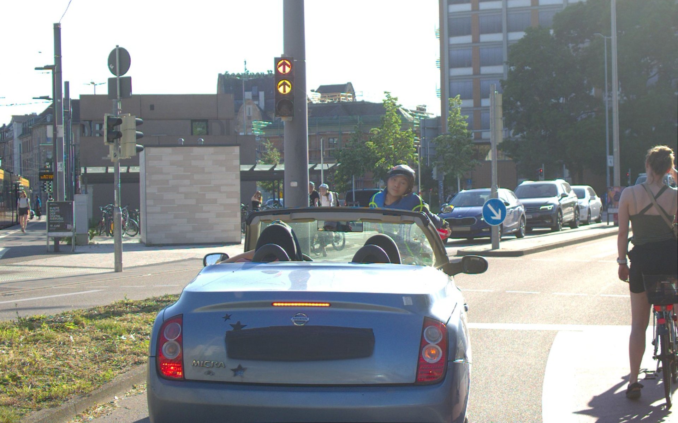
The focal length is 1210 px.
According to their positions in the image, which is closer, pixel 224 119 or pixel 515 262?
pixel 515 262

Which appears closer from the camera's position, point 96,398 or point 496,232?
point 96,398

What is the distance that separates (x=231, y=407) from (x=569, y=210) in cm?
3331

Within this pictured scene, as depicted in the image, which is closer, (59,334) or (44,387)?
(44,387)

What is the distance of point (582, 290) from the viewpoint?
59.8 ft

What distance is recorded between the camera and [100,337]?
1103cm

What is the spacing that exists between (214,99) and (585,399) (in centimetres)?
6466

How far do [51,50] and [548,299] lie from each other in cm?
2472

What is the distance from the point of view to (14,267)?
2585cm

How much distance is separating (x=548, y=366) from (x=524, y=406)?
2.04 m

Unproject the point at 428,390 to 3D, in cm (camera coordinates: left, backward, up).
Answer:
(-44, -576, -87)

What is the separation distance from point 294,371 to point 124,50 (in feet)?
65.1

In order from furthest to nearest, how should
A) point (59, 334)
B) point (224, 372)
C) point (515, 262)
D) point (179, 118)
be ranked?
point (179, 118)
point (515, 262)
point (59, 334)
point (224, 372)

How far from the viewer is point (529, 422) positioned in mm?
8001

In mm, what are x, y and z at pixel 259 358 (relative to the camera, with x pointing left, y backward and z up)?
(371, -5816, -725)

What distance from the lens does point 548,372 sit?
1012 centimetres

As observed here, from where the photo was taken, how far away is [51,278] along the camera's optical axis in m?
22.8

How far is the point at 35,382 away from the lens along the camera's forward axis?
858 cm

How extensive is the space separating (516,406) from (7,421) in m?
3.50

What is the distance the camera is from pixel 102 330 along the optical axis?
11.6m

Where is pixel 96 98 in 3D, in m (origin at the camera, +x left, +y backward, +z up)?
(14.16, -71.16, 6.37)

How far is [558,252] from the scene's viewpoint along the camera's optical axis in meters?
27.4

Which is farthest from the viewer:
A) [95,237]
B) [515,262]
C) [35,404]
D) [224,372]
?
[95,237]
